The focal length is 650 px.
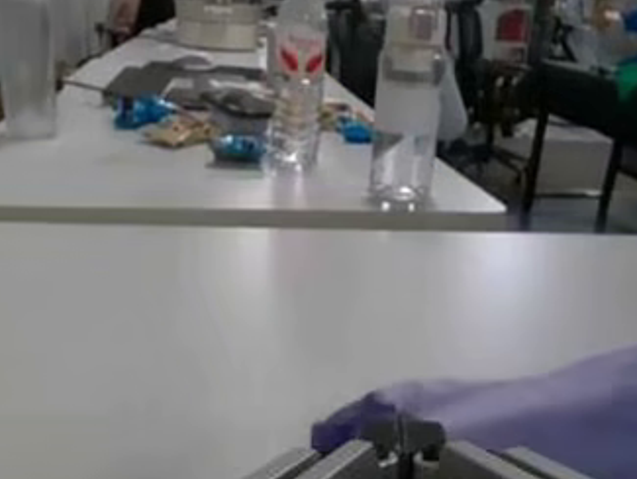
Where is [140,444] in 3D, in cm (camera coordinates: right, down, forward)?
(-8.1, 9.4, 29.7)

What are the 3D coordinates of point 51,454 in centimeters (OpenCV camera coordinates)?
(-11.7, 9.5, 28.8)

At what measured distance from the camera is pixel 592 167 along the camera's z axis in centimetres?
418.3

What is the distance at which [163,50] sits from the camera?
6.387ft

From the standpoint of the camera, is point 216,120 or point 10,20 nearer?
point 10,20

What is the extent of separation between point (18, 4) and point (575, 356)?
0.708 m

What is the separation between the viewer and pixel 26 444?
29.2 centimetres

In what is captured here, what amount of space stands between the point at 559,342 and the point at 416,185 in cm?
29.3

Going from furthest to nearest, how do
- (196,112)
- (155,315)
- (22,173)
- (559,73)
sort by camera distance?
(559,73), (196,112), (22,173), (155,315)

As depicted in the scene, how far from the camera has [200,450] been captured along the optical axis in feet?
0.967

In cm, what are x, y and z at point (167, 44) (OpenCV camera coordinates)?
(-46.4, -60.1, 206.9)

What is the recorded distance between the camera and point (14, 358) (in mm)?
358

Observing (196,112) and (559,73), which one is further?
(559,73)

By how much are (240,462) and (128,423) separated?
0.199 feet

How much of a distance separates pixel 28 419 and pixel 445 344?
235 mm

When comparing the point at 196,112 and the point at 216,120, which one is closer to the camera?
the point at 216,120

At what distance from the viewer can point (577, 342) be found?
1.342 ft

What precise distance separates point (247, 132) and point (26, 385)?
0.616 metres

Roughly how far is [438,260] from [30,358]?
0.309m

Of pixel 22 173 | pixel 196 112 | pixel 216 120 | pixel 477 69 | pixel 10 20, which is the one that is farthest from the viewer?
pixel 477 69

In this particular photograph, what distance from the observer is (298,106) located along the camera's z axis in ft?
2.547

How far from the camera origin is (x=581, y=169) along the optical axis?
13.478ft

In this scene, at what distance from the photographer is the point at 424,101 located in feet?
2.128
